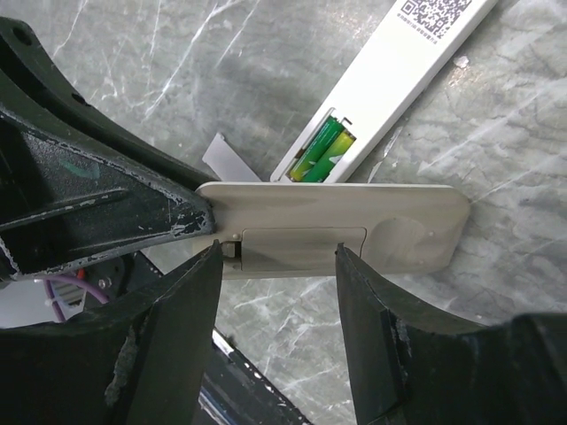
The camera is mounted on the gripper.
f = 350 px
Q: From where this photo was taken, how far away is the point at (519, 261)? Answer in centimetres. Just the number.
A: 17.6
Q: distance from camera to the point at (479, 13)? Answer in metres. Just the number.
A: 0.156
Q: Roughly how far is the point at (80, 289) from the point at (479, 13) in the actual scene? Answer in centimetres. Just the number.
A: 44.1
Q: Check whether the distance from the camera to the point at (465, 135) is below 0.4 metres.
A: yes
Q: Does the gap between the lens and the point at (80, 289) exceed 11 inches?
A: yes
